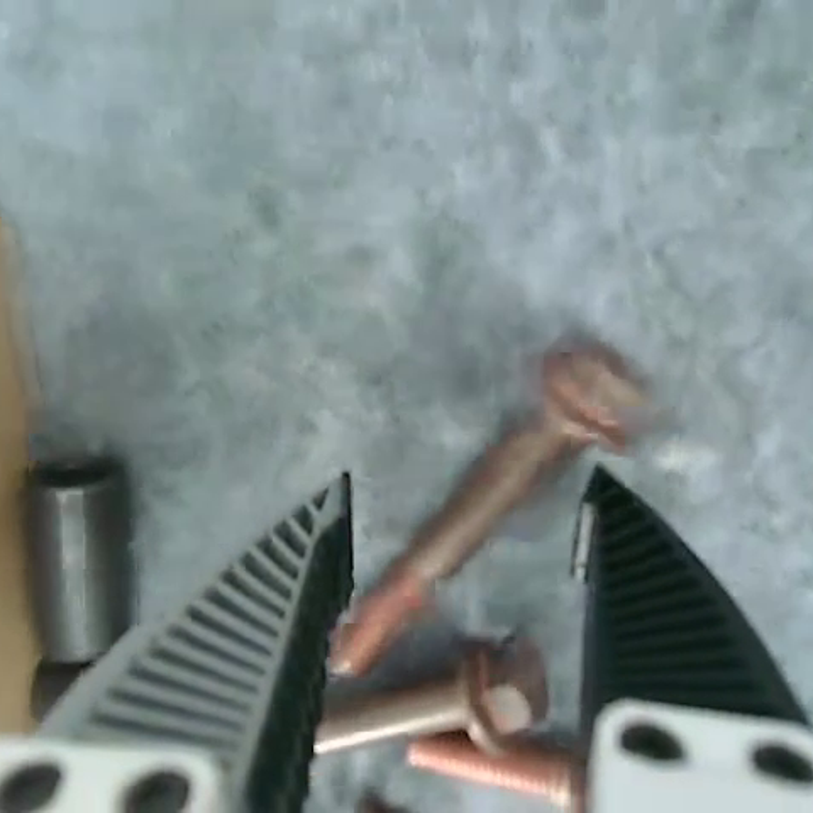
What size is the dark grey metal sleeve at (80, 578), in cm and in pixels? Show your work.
True size ≈ 3.9 cm
Edges: (75, 462), (84, 661)
Size in the image = √((84 - 75)² + (661 - 462)²) = 199 px
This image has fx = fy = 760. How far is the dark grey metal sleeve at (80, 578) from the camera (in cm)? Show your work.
Depth = focal length × true size / size in the image = 760 × 3.9 / 199 = 14.9 cm
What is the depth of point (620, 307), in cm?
11.6
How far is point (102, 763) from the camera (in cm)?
7.2
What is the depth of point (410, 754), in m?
0.145
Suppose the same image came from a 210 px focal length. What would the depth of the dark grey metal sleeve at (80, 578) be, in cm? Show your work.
Depth = focal length × true size / size in the image = 210 × 3.9 / 199 = 4.1 cm
